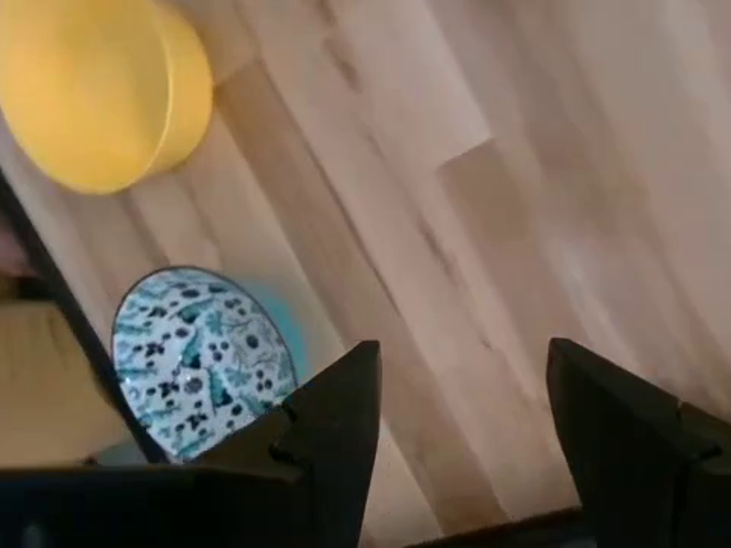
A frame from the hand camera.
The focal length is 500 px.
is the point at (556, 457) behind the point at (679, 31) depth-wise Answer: Yes
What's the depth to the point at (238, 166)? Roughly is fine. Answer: Approx. 30 cm
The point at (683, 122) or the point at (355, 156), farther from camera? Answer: The point at (355, 156)
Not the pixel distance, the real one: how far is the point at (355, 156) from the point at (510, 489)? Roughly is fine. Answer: Approx. 20 cm
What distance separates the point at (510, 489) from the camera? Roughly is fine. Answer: Approx. 27 cm
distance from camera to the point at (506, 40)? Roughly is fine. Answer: Approx. 22 cm
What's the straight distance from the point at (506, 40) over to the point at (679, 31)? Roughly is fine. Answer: Approx. 7 cm
